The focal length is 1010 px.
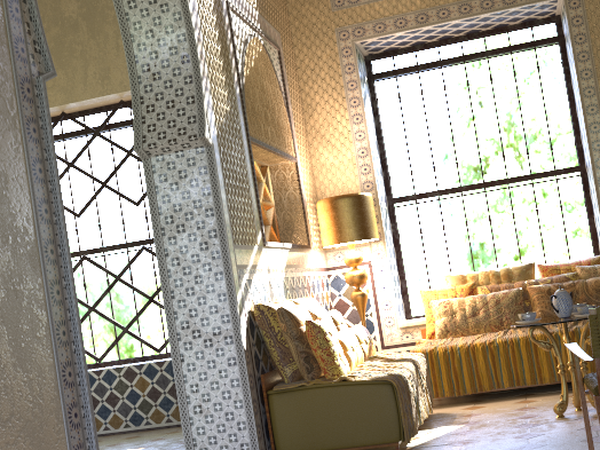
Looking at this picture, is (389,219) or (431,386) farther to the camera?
(389,219)

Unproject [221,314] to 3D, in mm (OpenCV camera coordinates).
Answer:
(-724, 823, 9280)

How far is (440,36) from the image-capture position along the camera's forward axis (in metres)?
14.7

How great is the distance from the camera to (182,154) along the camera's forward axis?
9.41 meters

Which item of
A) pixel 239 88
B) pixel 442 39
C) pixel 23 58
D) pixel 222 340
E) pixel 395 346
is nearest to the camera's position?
pixel 23 58

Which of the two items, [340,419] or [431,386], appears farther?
[431,386]

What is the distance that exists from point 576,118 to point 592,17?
4.99 feet

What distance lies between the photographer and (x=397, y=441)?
9.29 metres

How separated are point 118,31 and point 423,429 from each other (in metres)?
7.67

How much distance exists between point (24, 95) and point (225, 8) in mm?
5341

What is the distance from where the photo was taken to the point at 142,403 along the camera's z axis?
14.7 meters

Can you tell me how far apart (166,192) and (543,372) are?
213 inches

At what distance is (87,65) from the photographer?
15.0 metres

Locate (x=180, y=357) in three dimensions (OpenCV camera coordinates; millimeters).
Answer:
(-1113, 1234, 9337)

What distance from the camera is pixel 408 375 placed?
33.2 ft

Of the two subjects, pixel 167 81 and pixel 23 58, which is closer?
pixel 23 58

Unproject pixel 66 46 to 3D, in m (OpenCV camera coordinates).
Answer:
(-3.49, -2.67, 15.13)

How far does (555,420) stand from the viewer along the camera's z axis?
10095 mm

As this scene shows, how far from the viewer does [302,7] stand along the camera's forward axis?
14.4 m

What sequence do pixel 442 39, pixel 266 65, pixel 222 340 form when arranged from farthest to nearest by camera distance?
1. pixel 442 39
2. pixel 266 65
3. pixel 222 340

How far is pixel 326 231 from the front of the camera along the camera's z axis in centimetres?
1312

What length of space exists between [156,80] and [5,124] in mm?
4066

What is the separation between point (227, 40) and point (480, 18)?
4.75 meters
